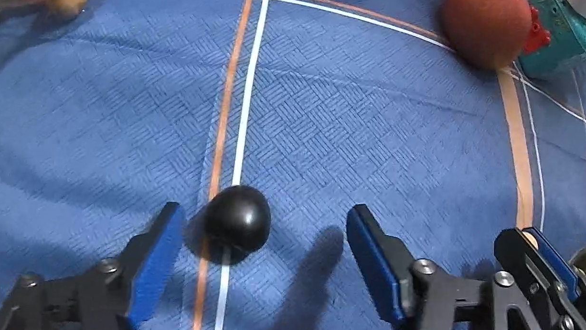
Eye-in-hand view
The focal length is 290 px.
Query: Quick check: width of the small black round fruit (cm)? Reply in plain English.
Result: The small black round fruit measures 2.7 centimeters across.
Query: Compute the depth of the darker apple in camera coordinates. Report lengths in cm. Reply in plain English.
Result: From where the picture was taken, the darker apple is about 14.2 centimeters away.
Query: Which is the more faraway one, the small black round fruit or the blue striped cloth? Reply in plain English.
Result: Comparing the small black round fruit with the blue striped cloth, the object at greater depth is the blue striped cloth.
